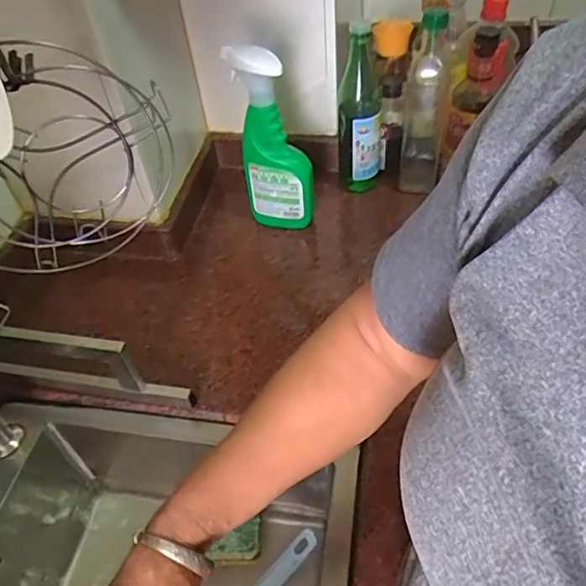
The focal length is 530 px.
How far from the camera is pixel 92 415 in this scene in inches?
25.37

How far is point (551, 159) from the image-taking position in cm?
21.9

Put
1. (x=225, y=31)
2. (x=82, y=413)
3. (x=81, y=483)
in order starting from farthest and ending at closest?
(x=225, y=31) > (x=81, y=483) > (x=82, y=413)

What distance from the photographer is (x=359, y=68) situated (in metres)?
0.730

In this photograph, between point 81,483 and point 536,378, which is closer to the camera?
point 536,378

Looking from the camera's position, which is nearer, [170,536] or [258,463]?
[170,536]

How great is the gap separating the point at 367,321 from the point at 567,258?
21.3cm

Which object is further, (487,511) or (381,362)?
(381,362)

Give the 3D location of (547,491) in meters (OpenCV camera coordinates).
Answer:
(0.090, 0.070, 0.188)

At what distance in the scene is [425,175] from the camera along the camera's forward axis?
0.859 meters

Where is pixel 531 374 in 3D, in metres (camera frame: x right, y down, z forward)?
(0.094, 0.032, 0.208)

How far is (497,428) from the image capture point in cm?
20.3

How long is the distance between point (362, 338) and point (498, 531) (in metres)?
0.210

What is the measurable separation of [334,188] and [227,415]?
0.435 metres

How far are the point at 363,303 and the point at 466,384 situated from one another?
20.5 cm

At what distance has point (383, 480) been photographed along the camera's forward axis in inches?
21.73

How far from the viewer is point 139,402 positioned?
2.083 feet

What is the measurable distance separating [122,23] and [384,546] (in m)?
0.697

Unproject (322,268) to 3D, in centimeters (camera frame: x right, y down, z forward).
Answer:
(4.3, -3.6, 76.3)

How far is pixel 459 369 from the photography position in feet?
0.772

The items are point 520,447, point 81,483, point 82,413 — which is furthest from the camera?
point 81,483

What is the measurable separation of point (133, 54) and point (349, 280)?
17.97 inches

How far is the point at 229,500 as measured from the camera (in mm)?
360
